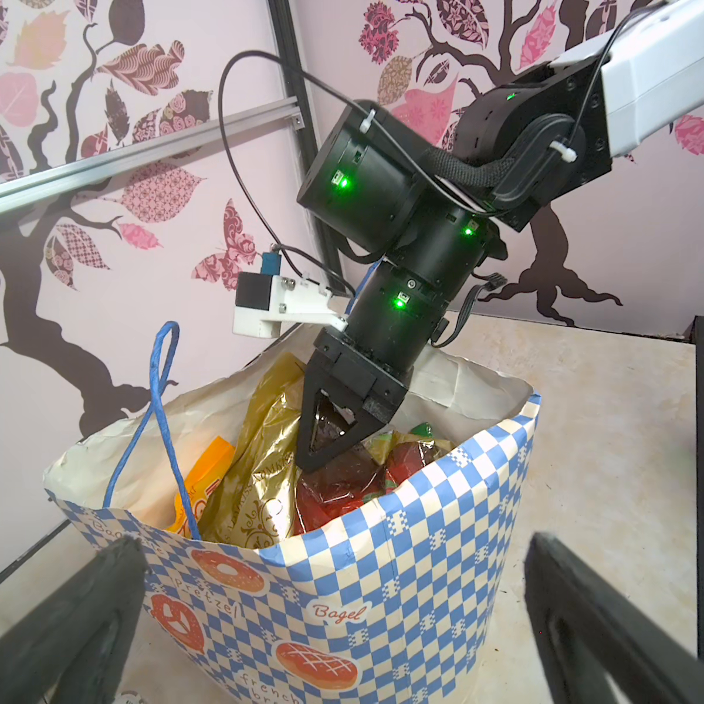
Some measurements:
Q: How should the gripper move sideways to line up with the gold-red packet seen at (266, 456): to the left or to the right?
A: left
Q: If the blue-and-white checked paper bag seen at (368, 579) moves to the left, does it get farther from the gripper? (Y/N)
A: N
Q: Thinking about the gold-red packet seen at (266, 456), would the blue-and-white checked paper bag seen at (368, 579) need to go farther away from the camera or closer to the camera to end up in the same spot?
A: farther
